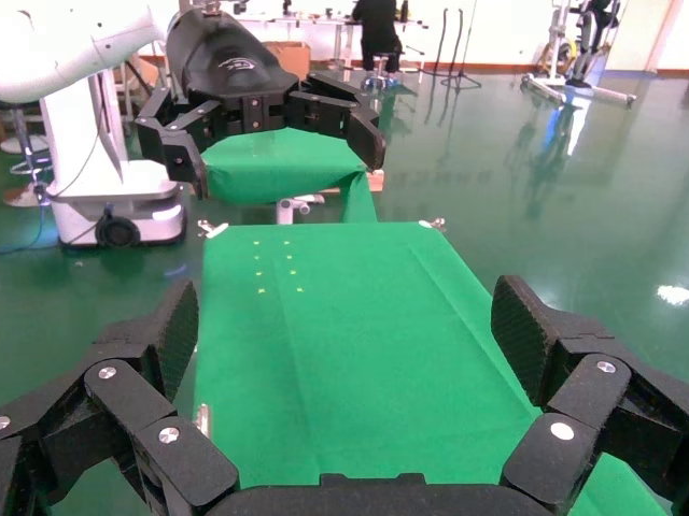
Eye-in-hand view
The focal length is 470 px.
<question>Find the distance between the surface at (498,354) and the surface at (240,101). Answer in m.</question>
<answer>0.62m.</answer>
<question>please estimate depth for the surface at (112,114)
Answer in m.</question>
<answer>1.70m.</answer>
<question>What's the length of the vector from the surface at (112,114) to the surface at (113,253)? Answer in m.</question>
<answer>0.53m.</answer>
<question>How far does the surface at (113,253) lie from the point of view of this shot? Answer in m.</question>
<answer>1.79m.</answer>
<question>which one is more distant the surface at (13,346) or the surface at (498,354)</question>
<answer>The surface at (13,346).</answer>
